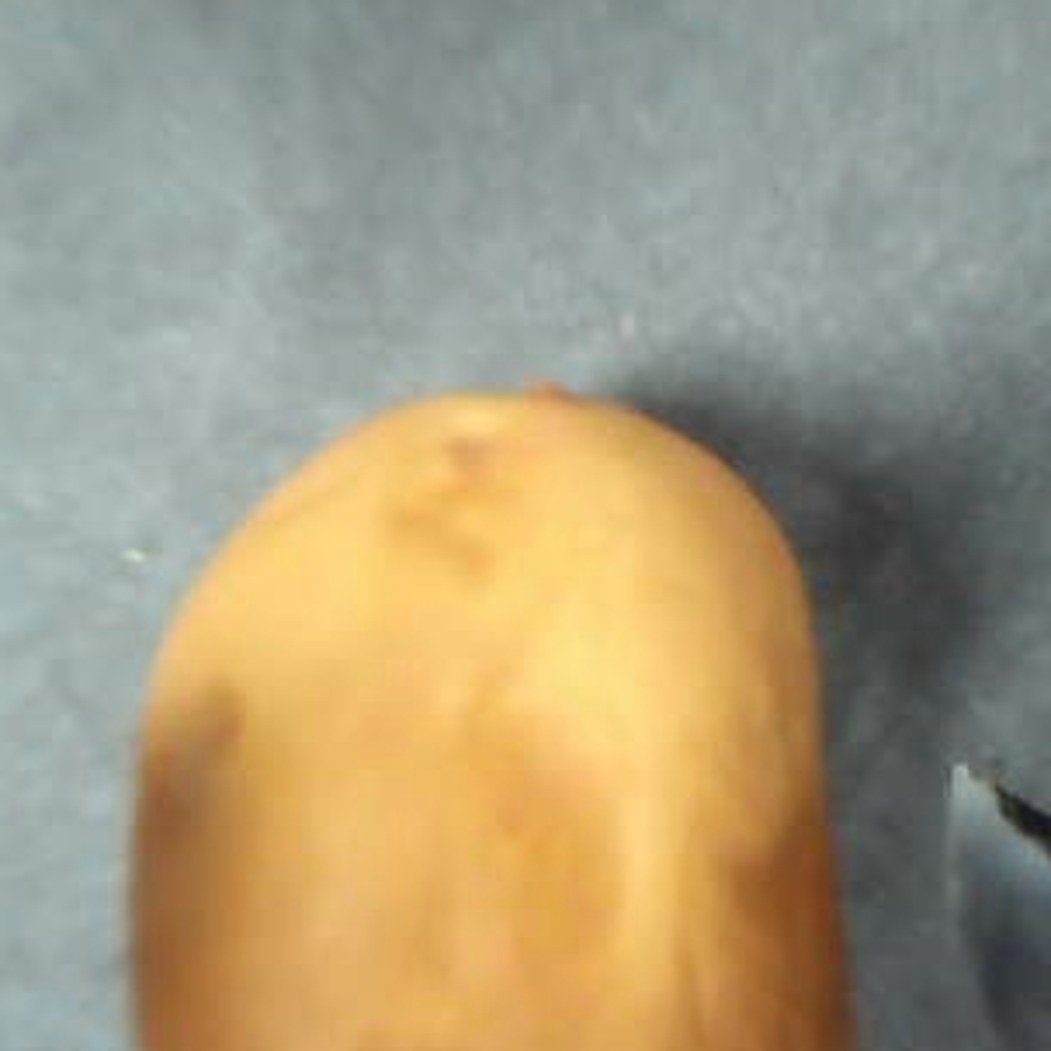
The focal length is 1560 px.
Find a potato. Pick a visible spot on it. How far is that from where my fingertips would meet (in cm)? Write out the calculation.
Where the fingertips would meet: at (439, 817), depth: about 13.4 cm
Potato: at (494, 945), depth: about 10.7 cm
Forward = object depth - fingertip depth = 10.7 - 13.4 = -2.7 cm
Right of the fingertips: about 0.4 cm
Down from the fingertips: about 0.4 cm
Straight-line distance = sqrt(forward^2 + right^2 + down^2) = sqrt((-2.7)^2 + 0.4^2 + 0.4^2) = 2.8 cm
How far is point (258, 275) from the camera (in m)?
0.180
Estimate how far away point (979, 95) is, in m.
0.167
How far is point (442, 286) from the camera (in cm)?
17.6
